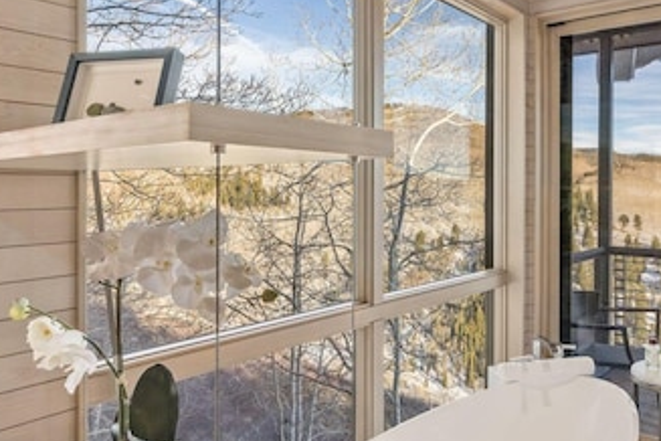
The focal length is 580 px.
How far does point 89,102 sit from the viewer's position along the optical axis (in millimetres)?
1199

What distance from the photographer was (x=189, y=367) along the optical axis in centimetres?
178

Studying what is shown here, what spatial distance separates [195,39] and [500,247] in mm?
2186

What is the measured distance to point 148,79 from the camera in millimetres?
1098

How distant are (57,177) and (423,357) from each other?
179 cm

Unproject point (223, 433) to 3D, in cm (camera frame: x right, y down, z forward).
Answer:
(-30, 64, 195)

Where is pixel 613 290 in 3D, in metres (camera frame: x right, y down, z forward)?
(1.56, 0.39, 2.97)

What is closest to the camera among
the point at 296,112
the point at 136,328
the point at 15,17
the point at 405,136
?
the point at 15,17

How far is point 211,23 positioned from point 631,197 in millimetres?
2365

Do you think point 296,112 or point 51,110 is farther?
point 296,112

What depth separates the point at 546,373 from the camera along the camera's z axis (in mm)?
2444

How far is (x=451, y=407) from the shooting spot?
7.25 ft

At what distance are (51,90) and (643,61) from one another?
269 centimetres

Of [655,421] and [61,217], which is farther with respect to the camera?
[655,421]

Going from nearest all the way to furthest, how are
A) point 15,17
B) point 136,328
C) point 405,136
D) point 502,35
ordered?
1. point 15,17
2. point 136,328
3. point 405,136
4. point 502,35

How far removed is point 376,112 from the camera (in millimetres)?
2307

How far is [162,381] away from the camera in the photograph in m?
1.05

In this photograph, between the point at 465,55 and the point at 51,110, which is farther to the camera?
the point at 465,55

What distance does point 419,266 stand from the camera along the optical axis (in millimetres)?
2647

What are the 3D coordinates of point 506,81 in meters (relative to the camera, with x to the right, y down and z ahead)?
(1.01, -0.80, 3.15)

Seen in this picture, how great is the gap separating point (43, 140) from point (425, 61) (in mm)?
2001

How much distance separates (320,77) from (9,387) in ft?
4.19

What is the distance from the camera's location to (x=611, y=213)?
9.72 feet
